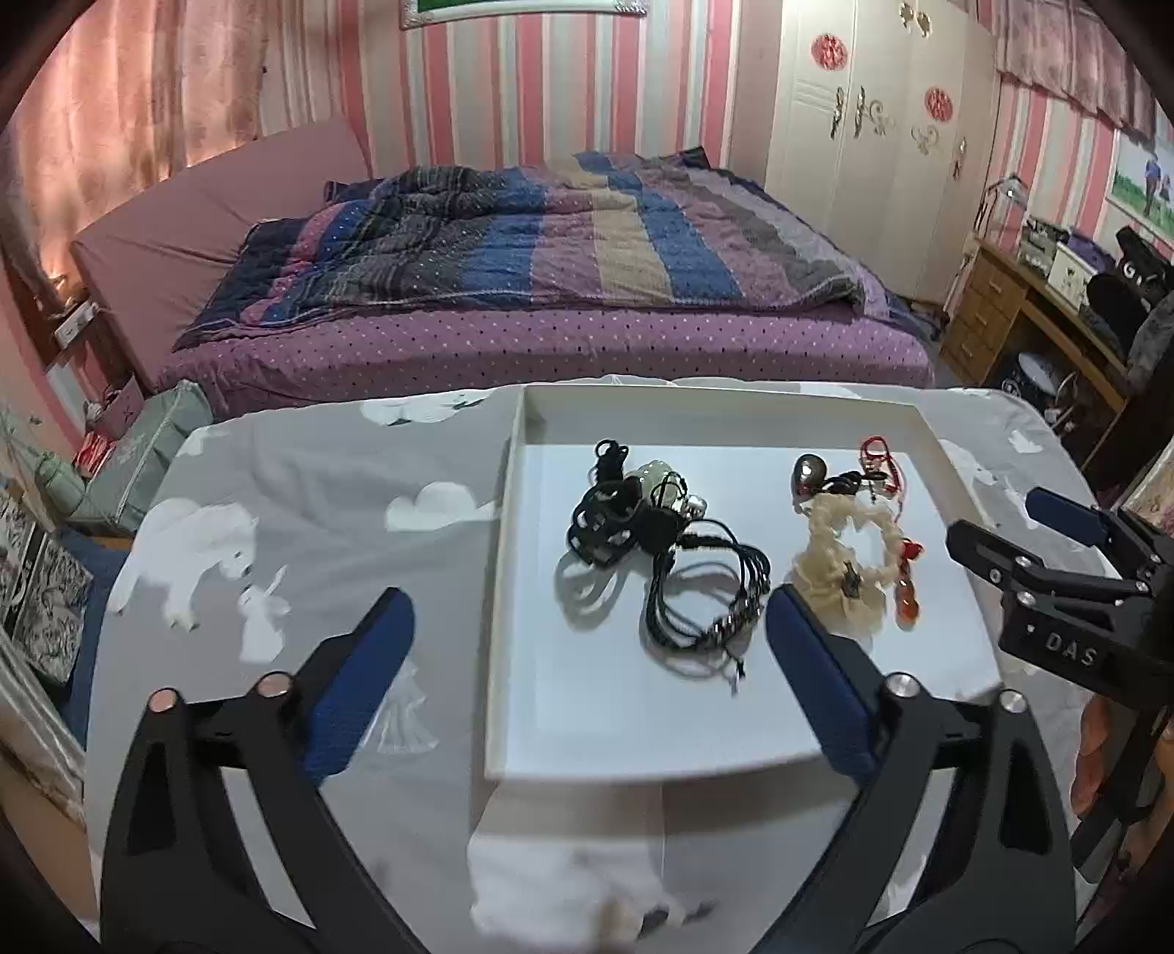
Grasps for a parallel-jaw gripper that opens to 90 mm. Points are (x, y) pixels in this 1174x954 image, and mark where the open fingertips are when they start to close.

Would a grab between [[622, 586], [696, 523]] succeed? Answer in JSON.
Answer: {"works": false, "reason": "blocked"}

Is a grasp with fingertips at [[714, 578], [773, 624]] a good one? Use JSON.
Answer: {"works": true}

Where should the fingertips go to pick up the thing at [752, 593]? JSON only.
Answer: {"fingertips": [[563, 512], [690, 583]]}

